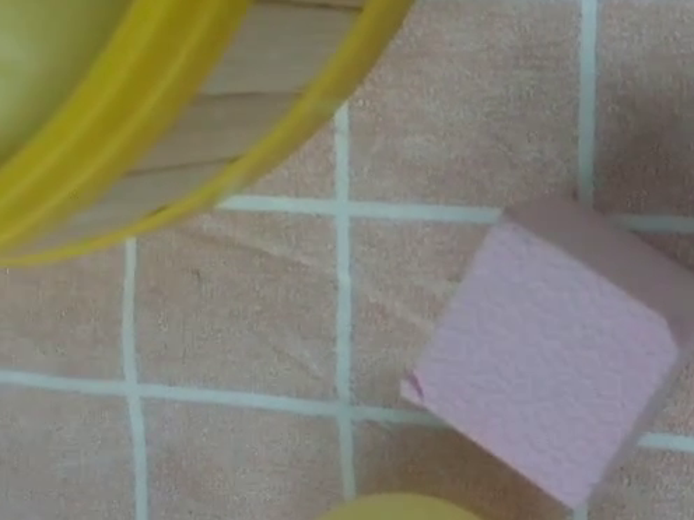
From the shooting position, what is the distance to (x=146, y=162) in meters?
0.207

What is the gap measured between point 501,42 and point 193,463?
0.109 metres

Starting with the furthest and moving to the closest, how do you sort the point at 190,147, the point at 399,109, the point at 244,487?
the point at 244,487, the point at 399,109, the point at 190,147

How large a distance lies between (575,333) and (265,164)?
0.259ft

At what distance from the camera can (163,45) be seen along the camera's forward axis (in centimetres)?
18.1

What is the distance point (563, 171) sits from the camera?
222mm

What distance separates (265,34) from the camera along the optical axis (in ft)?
0.651

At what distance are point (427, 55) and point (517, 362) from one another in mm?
65

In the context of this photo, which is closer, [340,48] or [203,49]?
[203,49]

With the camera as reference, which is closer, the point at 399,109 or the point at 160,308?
the point at 399,109

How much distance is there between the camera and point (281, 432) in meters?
0.258

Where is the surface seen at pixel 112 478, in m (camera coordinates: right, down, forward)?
(-0.049, 0.047, 0.279)

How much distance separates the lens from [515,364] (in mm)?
195

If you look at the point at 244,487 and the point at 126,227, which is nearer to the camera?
the point at 126,227

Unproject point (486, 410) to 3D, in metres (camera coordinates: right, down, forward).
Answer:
(0.022, 0.024, 0.198)

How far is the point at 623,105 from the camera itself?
215mm

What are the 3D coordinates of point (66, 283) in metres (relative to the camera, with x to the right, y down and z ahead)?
(-0.057, 0.005, 0.276)

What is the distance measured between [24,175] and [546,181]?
86 millimetres

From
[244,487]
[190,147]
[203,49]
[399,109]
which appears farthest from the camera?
[244,487]

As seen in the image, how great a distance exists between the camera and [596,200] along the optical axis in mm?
220

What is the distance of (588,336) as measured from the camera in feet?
0.621

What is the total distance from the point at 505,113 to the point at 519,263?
0.042 metres

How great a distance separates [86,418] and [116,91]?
0.113 m
